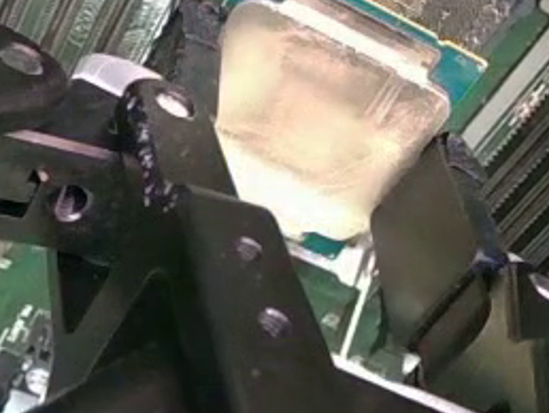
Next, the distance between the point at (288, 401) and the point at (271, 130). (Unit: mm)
It comes to 83 millimeters.
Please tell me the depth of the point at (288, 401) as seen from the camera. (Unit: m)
Close to 0.072 meters.
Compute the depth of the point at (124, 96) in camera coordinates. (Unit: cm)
11.3 centimeters.
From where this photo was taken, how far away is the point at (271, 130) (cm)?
I'd say 14.9 centimeters.
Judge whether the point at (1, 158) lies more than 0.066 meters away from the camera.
yes
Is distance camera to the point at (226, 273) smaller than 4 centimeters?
no
